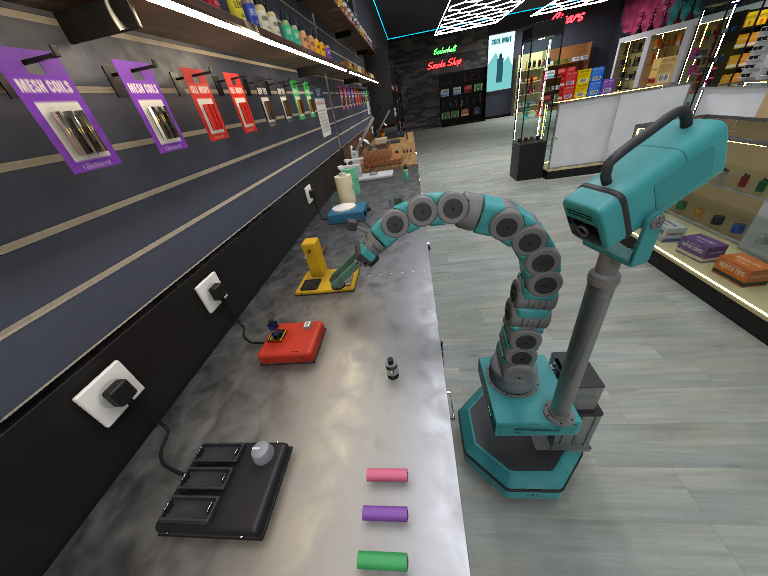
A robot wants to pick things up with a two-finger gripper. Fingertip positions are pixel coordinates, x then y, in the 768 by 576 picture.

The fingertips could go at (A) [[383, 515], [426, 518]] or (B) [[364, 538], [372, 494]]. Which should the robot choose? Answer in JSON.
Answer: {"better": "B", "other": "finger_hits_object"}

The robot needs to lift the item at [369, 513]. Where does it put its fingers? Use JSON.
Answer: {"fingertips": [[386, 500], [386, 532]]}

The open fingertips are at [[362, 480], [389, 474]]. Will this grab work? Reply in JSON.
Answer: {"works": false, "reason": "finger_hits_object"}

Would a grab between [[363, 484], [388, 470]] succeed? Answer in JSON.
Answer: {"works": false, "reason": "finger_hits_object"}

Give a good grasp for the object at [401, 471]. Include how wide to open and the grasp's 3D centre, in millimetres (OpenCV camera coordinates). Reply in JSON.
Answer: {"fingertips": [[387, 491], [388, 464]], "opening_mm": 38, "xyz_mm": [6, 301, 448]}

